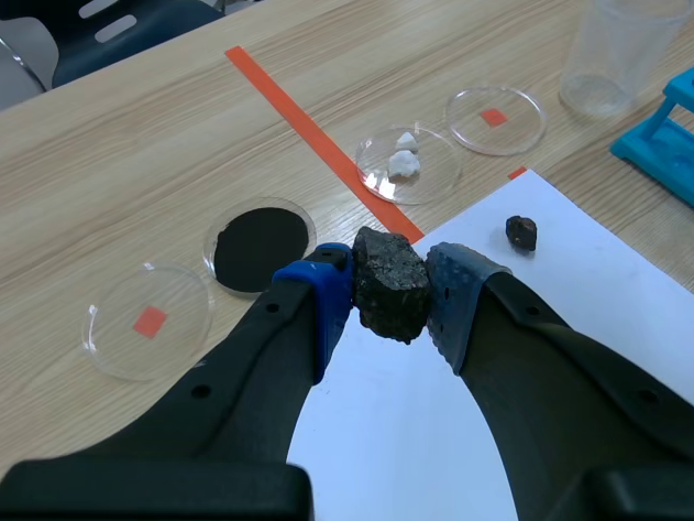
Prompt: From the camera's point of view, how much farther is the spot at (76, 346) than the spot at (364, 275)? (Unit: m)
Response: By about 0.167 meters.

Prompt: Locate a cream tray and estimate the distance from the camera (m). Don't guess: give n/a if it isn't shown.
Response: n/a

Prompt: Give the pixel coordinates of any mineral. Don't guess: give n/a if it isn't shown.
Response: (389, 295)

